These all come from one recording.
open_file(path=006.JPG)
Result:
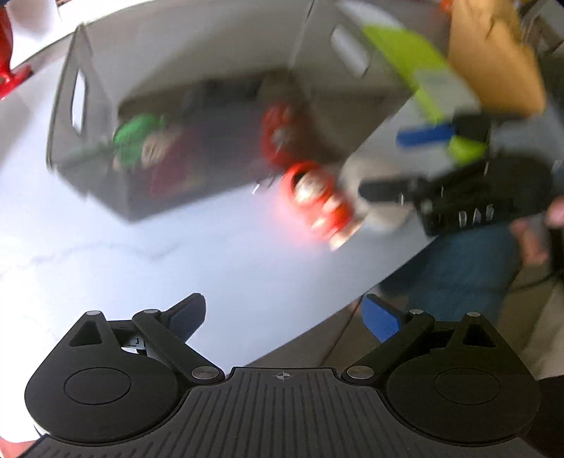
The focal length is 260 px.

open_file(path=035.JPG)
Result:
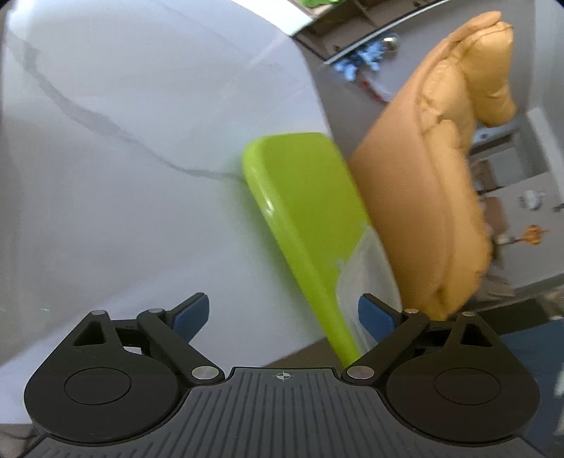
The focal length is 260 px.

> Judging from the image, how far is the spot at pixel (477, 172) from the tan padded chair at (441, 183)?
563.2 cm.
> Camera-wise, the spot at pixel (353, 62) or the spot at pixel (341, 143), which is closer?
The spot at pixel (341, 143).
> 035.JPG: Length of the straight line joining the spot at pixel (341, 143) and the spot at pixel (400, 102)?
78.8 cm.
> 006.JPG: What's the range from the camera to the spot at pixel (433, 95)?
39.6 cm.
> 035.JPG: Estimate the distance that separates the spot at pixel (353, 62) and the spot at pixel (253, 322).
226.8 cm.
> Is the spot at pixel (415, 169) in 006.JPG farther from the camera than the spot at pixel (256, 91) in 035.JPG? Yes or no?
Yes.
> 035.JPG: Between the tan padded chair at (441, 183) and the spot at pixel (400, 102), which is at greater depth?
The spot at pixel (400, 102).
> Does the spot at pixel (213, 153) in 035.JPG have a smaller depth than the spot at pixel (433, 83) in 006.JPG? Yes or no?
Yes.
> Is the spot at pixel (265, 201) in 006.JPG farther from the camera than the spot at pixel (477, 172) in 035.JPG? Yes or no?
No.
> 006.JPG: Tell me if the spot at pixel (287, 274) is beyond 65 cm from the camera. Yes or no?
No.
